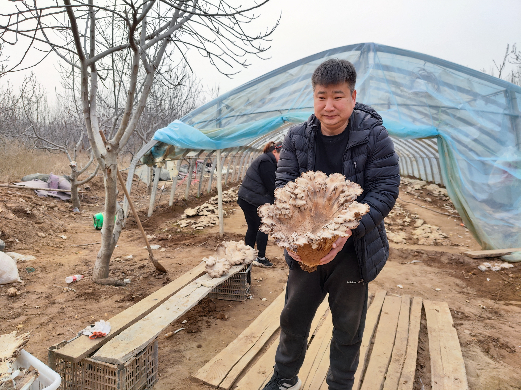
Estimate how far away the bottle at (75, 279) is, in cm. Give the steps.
Opposite edges: (65, 281), (84, 276)
Real span ≈ 20.7 cm
Apparent span = √((84 - 65)² + (281 - 276)²) = 20 px
Focal length ≈ 360 px
Depth = focal length · real span / apparent span = 360 · 20.7 / 20 = 372.6 cm
